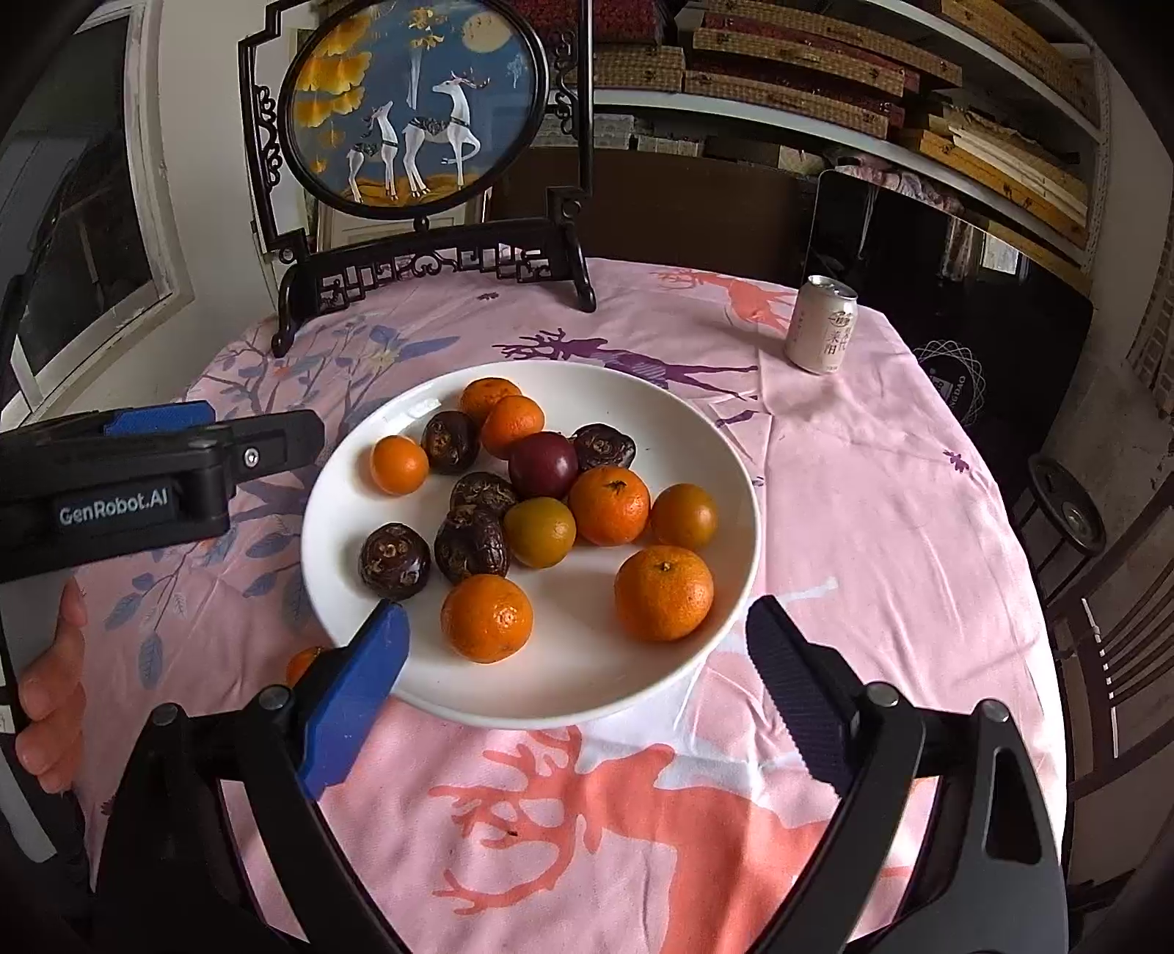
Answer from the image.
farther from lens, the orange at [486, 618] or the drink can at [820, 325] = drink can
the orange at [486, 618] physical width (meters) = 0.04
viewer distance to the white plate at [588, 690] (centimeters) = 18
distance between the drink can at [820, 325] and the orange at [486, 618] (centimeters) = 38
